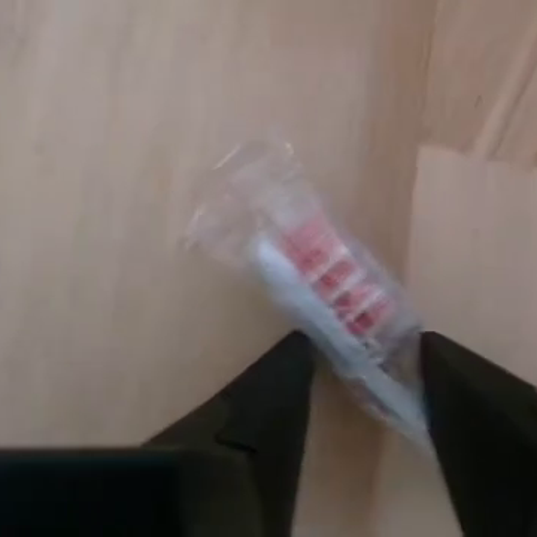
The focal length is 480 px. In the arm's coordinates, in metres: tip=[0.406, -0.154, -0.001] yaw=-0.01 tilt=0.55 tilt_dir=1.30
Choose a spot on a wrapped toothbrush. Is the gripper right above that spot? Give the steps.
Wrapped toothbrush: pixel (316, 287)
Where the gripper would land: (366, 356)
Gap right in the picture ≈ -0.012 m
Gap up in the picture ≈ 0.015 m
Picture right, in the arm's axes = (cos(yaw), sin(yaw)) = (cos(-0.01), sin(-0.01)) = (1.000, -0.010)
Picture up, in the arm's axes = (-sin(yaw), cos(yaw)) = (0.010, 1.000)
Move = gap right × picture right + gap up × picture up = -0.012 × (1.000, -0.010) + 0.015 × (0.010, 1.000) = (-0.012, 0.015) m
Goal = tip + move = (0.406, -0.154) + (-0.012, 0.015) = (0.394, -0.139) m
Length of the move = √((-0.012)² + 0.015²) = 0.019 m
Lined up (within 0.02 m)? 0.019 < 0.02, so yes
